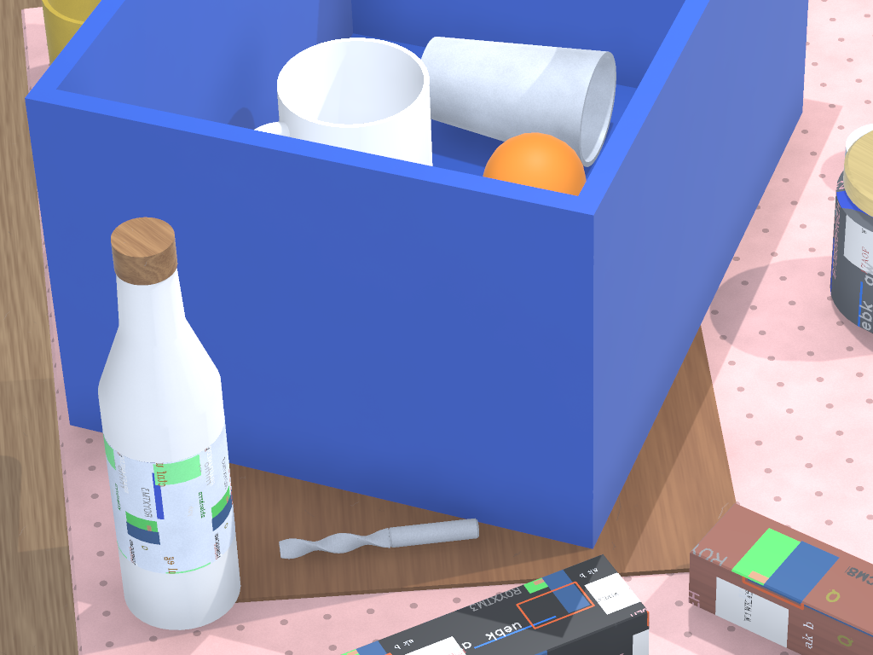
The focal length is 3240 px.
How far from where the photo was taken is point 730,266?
1857 millimetres

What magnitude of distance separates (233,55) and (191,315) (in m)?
0.227

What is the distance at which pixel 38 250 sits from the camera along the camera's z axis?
2847 mm

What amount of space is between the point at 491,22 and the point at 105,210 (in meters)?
0.414

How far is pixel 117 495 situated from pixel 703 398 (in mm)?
348

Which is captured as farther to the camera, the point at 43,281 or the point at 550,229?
the point at 43,281

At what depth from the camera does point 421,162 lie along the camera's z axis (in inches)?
72.60

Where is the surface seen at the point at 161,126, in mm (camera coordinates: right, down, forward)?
(-136, -99, 1602)

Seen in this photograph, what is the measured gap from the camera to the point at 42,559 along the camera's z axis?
2550 millimetres

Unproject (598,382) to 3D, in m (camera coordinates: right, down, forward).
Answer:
(0.080, 0.027, 1.614)

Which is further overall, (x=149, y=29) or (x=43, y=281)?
(x=43, y=281)

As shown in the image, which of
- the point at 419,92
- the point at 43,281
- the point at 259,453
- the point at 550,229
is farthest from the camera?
the point at 43,281

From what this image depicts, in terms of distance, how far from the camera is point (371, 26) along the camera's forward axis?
202.6cm

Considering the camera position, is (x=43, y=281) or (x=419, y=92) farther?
(x=43, y=281)

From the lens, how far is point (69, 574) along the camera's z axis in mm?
2536

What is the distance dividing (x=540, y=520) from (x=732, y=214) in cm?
25.2

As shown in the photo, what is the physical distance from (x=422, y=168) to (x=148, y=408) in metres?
0.176

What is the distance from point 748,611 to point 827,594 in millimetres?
45

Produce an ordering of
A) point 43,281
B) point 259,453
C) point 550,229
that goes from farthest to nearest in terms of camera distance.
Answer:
point 43,281 > point 259,453 > point 550,229

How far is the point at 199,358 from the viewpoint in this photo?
155.9 cm

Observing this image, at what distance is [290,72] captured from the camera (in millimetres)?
1850

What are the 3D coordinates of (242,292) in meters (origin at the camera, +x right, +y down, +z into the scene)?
(-0.099, -0.018, 1.654)

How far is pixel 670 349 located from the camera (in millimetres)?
1754
